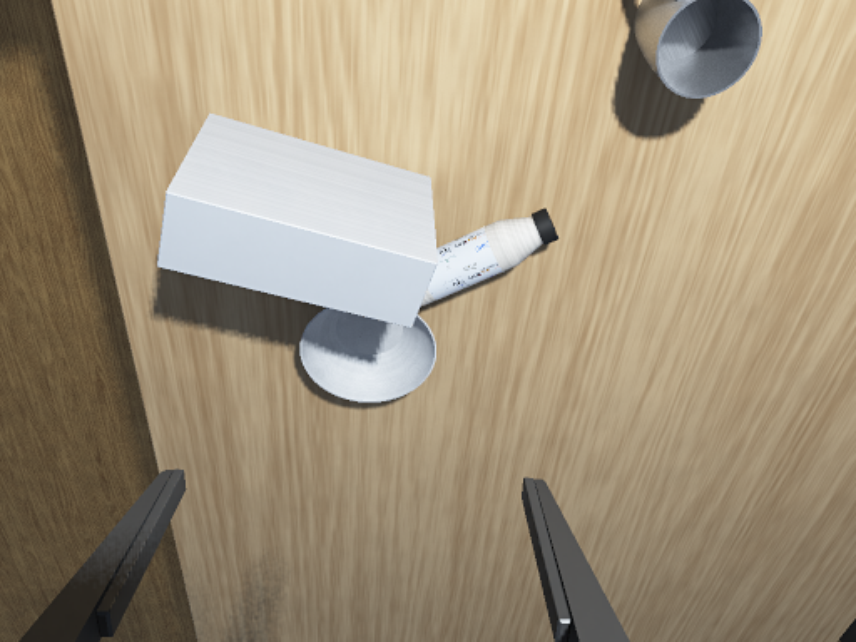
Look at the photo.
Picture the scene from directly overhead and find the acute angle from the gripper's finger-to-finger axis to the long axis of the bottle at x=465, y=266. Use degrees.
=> approx. 29°
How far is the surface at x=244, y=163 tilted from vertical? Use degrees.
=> approx. 0°
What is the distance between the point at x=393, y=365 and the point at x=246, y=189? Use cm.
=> approx. 28 centimetres
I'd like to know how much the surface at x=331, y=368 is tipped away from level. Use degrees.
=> approx. 50°
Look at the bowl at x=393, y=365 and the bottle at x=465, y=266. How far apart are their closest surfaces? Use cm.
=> approx. 1 centimetre
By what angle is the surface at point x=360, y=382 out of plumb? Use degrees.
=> approx. 39°
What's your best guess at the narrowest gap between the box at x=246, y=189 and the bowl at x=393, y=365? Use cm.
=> approx. 5 centimetres
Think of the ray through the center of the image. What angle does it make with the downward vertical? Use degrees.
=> approx. 37°
